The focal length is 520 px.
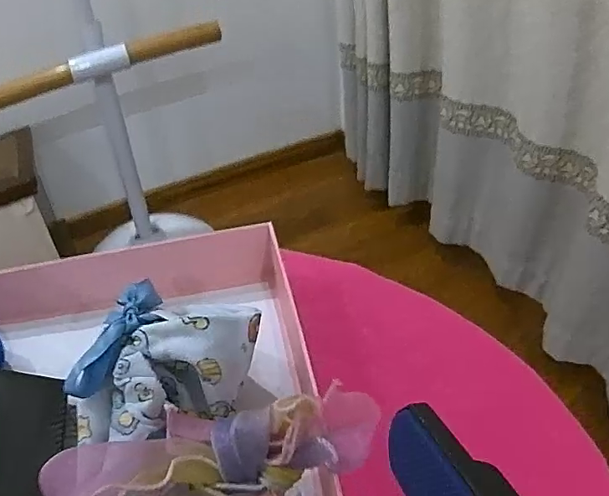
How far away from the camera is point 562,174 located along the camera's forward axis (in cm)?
101.7

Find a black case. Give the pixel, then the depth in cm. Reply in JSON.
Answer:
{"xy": [0, 475], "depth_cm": 20.1}

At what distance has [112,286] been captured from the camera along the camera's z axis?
0.332 meters

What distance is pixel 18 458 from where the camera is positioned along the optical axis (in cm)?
21.4

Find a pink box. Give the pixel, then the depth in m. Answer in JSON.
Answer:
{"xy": [289, 299], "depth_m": 0.294}

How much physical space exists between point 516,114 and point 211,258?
94.4 centimetres

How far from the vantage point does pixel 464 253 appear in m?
1.448

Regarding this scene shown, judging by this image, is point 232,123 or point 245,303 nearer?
point 245,303

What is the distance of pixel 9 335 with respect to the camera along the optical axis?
31.9cm

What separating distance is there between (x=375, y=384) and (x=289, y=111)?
61.72 inches

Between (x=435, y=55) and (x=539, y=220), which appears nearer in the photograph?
(x=539, y=220)

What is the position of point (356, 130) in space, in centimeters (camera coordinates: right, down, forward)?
(17.6, -37.0, 162.0)

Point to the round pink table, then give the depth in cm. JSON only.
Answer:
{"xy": [443, 391], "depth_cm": 28.7}

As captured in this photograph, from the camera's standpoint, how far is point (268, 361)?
12.00 inches

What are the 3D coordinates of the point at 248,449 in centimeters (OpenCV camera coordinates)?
(-2.1, 8.4, 20.5)

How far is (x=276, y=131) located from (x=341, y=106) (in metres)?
0.259

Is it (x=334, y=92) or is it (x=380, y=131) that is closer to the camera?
(x=380, y=131)

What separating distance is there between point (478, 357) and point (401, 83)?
110.7 cm

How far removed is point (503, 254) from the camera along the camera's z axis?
124.3 cm

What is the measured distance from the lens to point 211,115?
1.622 m

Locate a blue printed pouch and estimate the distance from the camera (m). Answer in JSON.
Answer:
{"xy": [167, 370], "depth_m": 0.234}
